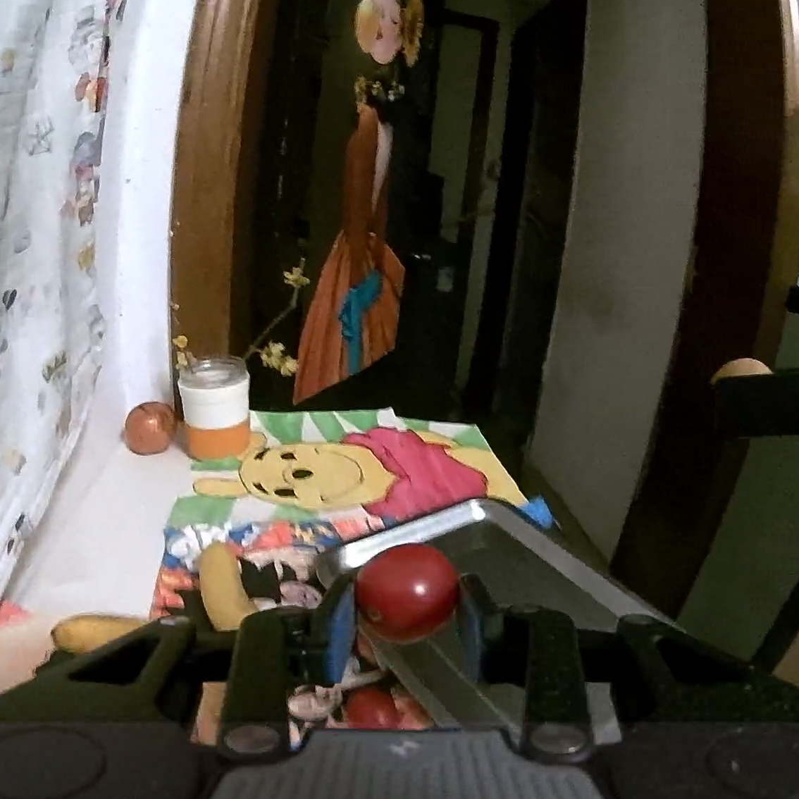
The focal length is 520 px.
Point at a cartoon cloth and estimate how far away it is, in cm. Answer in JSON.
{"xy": [330, 466], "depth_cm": 60.9}
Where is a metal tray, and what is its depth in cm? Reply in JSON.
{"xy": [513, 558], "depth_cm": 46.4}
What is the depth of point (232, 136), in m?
0.513
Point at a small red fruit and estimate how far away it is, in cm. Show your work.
Position in the image: (408, 593)
Endpoints: (389, 549), (428, 636)
Apparent span = sqrt((428 - 389)^2 + (636 - 549)^2) = 95 px
True span ≈ 2.8 cm
Distance from the camera = focal length * true span / apparent span = 520 * 2.8 / 95 = 15.3 cm
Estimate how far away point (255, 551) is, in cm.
44.7
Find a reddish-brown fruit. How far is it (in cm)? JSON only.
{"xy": [151, 428], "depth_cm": 56.8}
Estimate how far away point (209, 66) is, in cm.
46.1
